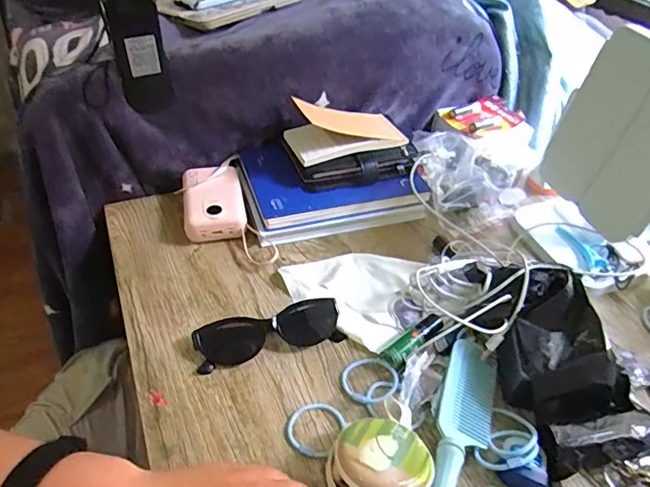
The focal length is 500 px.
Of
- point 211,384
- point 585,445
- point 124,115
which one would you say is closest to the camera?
point 585,445

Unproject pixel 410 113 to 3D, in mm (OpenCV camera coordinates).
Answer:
(123, -189, 726)

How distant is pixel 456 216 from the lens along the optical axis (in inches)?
24.75

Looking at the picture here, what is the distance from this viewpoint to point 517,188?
659 mm

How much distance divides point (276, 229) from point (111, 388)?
0.275 m

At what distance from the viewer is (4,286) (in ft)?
4.700

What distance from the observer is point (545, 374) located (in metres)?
0.416

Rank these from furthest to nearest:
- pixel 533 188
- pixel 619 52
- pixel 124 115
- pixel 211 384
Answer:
1. pixel 533 188
2. pixel 124 115
3. pixel 619 52
4. pixel 211 384

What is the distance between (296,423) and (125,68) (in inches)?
15.43

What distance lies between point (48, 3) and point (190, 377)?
42.66 inches

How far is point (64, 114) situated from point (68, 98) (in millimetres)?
17

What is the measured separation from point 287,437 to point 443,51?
21.31 inches

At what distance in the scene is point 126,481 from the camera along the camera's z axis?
31.0 cm

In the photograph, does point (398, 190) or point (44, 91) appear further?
point (398, 190)

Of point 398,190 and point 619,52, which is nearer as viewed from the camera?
point 619,52

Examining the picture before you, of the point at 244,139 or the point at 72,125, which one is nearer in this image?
the point at 72,125

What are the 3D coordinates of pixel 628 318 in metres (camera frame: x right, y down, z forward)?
(0.316, 0.079, 0.531)

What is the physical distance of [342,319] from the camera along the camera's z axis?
491 millimetres

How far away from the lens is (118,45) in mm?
494

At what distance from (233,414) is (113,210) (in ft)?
1.048

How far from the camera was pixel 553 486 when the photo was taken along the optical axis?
0.399 meters

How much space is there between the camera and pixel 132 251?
55.5cm

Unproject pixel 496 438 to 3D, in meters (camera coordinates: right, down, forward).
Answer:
(0.142, 0.162, 0.416)
